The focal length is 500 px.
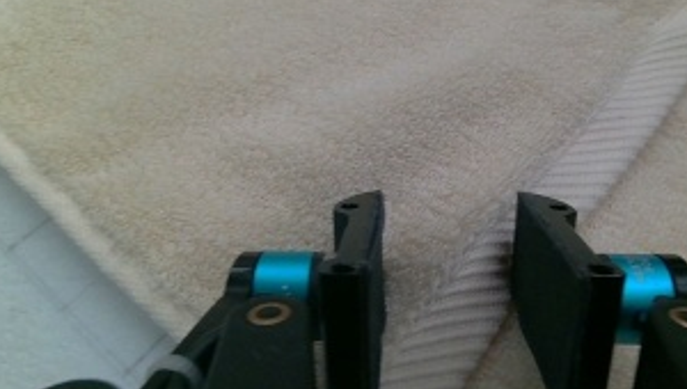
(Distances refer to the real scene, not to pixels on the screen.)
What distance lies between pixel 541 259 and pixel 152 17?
0.150 meters

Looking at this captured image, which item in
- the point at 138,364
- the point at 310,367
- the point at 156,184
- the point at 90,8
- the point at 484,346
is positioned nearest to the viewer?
the point at 310,367

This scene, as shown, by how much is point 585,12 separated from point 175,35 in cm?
13.6

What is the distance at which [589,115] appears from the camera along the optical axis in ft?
0.423

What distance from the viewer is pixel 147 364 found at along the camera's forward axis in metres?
0.111

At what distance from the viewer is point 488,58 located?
0.152m

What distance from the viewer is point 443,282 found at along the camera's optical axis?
0.096m

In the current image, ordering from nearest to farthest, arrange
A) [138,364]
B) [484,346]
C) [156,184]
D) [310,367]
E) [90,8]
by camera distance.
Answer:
[310,367] < [484,346] < [138,364] < [156,184] < [90,8]

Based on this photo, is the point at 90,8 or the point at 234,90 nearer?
the point at 234,90

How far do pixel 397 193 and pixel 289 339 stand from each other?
0.060 metres

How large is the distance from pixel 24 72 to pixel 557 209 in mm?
161

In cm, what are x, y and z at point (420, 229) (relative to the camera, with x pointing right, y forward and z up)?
(1.7, 10.6, -0.8)

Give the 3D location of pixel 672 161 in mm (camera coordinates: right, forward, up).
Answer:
(86, 121, 9)

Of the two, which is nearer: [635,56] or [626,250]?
[626,250]

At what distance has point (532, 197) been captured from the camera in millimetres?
95

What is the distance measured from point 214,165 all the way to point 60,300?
0.157ft

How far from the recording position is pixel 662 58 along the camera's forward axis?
14.4 centimetres

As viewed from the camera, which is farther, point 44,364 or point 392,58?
point 392,58

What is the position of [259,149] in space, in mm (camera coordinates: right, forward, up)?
(-22, 141, 12)

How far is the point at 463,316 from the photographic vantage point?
0.092m

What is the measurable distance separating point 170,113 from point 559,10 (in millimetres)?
129

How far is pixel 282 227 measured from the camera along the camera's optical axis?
0.395 ft

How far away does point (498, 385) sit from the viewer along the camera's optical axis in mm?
86
